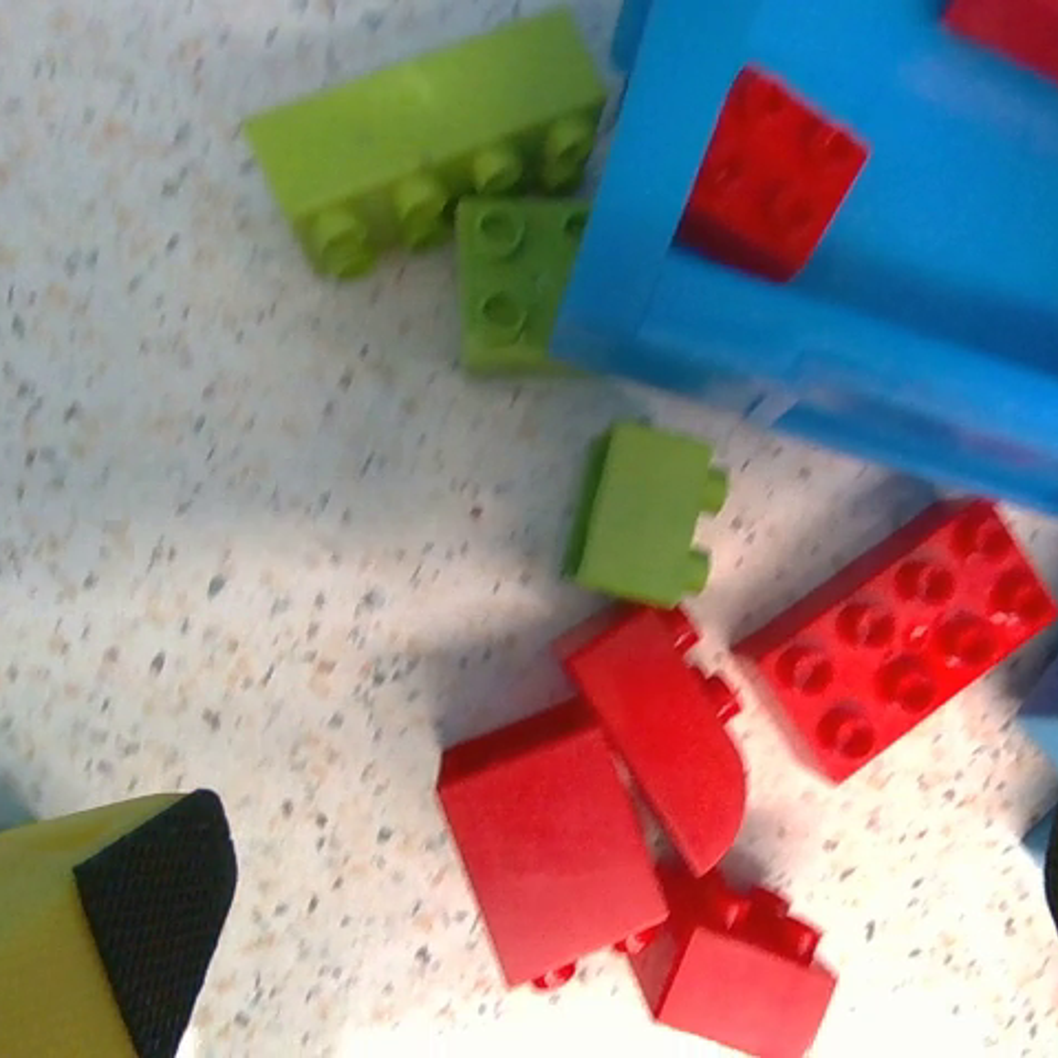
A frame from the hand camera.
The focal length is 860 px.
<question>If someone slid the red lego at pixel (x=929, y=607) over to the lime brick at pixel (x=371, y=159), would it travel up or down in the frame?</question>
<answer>up</answer>
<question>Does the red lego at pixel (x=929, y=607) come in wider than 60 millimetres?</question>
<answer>nope</answer>
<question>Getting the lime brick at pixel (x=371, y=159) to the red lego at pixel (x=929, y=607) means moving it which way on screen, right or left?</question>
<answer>right</answer>
